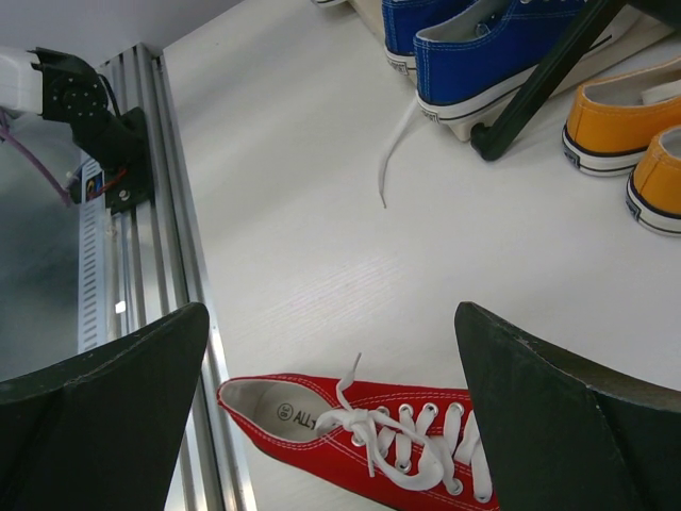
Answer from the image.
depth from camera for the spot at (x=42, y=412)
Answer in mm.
About 66 millimetres.

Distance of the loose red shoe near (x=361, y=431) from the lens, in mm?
About 254 millimetres.

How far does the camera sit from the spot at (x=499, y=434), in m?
About 0.111 metres.

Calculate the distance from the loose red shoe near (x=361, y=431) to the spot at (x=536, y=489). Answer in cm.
About 17.6 centimetres.

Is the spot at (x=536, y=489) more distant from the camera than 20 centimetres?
No.

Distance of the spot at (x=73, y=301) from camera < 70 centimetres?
Yes.

